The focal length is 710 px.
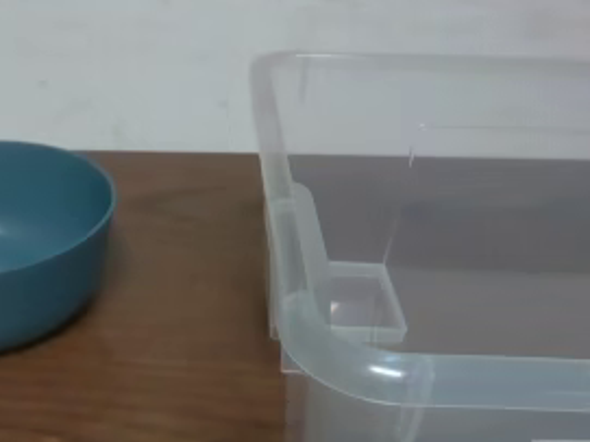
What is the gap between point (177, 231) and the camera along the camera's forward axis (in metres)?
0.487

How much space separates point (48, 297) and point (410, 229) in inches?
8.68

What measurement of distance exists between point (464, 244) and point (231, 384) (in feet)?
0.591

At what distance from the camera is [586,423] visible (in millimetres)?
185

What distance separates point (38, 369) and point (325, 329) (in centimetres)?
22.0

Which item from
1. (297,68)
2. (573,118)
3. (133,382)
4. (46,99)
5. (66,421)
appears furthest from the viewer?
(46,99)

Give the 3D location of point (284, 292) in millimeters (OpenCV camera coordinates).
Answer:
(-4, 20, 194)

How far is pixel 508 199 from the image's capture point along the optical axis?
445 mm

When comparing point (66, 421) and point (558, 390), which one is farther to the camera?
point (66, 421)

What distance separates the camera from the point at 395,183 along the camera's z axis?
1.415 feet

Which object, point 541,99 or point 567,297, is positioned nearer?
point 541,99

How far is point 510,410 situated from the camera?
17.6cm

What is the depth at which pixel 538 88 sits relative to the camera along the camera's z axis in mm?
417

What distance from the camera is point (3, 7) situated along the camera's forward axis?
533 mm

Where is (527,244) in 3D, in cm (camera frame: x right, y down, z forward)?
(13.7, 1.6, 46.1)

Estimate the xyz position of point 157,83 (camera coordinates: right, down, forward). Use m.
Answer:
(-0.114, -0.113, 0.578)

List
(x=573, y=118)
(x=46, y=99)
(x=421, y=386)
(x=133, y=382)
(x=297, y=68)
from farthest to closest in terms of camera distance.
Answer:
(x=46, y=99)
(x=573, y=118)
(x=297, y=68)
(x=133, y=382)
(x=421, y=386)

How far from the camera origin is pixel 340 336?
18.3 cm

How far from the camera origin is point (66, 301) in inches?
14.02

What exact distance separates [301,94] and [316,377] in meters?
0.248

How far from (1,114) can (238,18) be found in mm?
213

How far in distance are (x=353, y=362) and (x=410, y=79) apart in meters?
0.258

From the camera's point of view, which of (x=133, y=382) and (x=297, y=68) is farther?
(x=297, y=68)
